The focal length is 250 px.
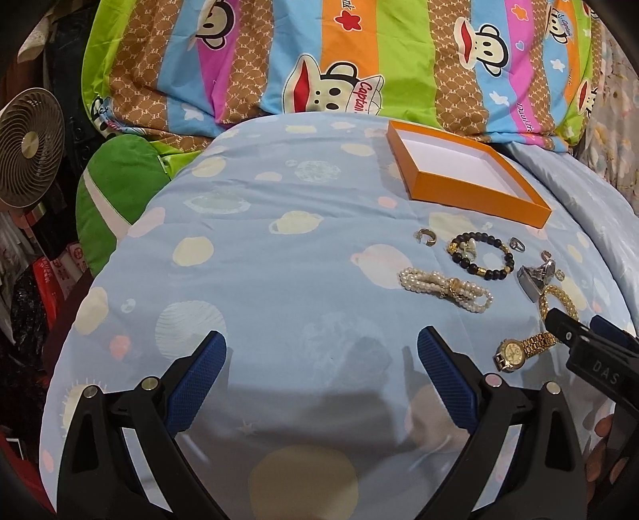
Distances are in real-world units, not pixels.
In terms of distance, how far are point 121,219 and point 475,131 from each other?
803mm

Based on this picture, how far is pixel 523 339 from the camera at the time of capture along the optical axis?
0.129 meters

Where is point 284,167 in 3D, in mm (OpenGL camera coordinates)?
(-40, 108, -271)

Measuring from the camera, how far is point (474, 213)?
0.228 metres

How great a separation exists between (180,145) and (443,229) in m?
0.530

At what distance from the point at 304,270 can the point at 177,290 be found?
3.61 inches

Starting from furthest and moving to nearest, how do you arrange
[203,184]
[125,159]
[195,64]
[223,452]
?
[195,64]
[125,159]
[203,184]
[223,452]

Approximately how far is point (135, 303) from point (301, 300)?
4.82 inches

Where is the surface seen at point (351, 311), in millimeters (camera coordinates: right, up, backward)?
(20, -31, -148)

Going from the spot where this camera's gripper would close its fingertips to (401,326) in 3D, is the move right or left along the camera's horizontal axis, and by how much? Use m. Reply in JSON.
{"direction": "right", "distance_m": 0.051}

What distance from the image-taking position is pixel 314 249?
7.16 inches

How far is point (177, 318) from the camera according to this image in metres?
0.136

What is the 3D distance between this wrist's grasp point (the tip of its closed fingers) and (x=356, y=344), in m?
0.026

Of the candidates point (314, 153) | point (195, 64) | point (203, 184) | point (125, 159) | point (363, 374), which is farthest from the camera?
point (195, 64)

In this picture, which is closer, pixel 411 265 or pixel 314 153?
pixel 411 265

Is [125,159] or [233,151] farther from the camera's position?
[125,159]

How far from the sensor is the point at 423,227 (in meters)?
0.206

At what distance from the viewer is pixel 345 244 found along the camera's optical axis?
18.7 cm

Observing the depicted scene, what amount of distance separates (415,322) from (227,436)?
127mm

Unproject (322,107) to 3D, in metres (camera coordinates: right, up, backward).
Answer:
(0.006, 0.318, -0.443)

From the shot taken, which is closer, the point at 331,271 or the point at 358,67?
the point at 331,271

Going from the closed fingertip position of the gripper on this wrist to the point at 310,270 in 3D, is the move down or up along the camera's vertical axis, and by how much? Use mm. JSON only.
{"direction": "up", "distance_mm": 27}

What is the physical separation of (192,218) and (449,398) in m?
0.231

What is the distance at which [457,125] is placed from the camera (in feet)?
1.462

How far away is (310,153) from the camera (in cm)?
30.0

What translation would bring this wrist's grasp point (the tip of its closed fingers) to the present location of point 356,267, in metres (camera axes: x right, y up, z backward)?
(0.027, 0.029, -0.041)

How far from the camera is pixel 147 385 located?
0.203ft
